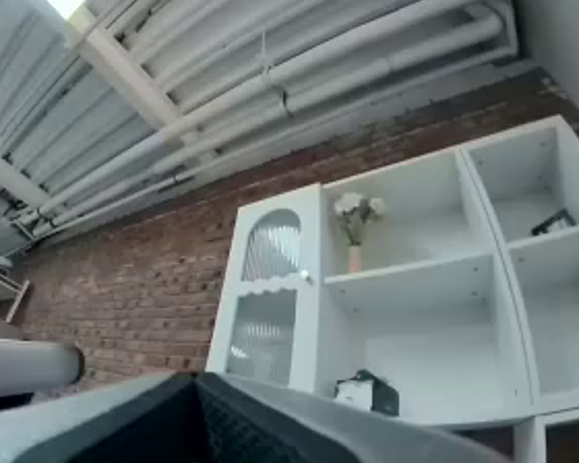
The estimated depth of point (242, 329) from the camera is 84.2 cm.
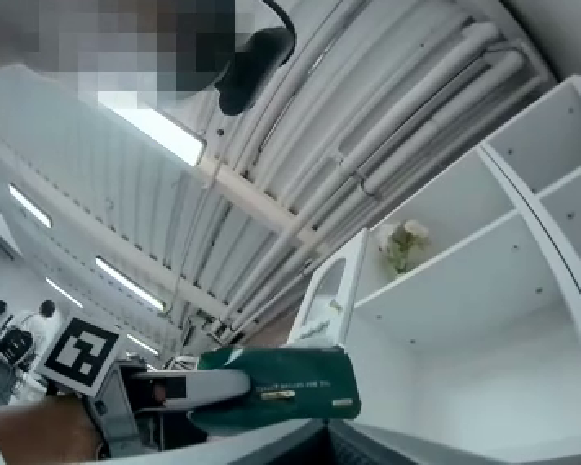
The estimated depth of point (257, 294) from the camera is 248.6 cm.
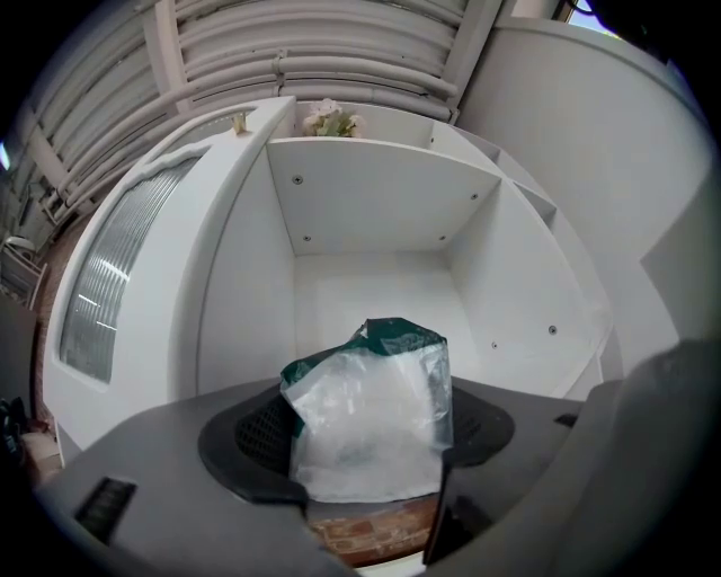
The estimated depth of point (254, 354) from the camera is 13.2 cm.
